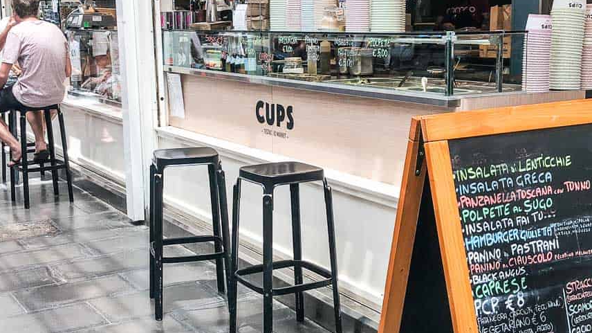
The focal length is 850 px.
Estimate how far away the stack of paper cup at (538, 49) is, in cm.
359.8
